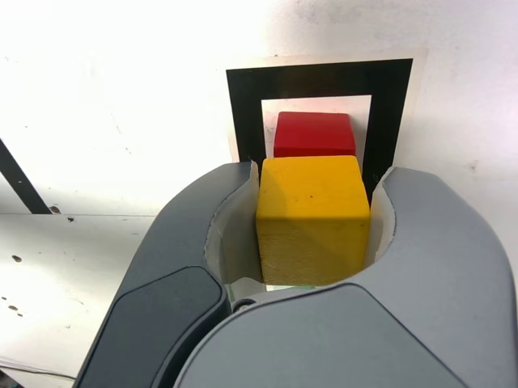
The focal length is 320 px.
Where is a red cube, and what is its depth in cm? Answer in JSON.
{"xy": [314, 134], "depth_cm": 16.4}
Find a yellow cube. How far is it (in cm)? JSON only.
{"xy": [312, 218], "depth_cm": 10.8}
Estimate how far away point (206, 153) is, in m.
0.210
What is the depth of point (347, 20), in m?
0.153
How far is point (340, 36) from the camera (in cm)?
15.7
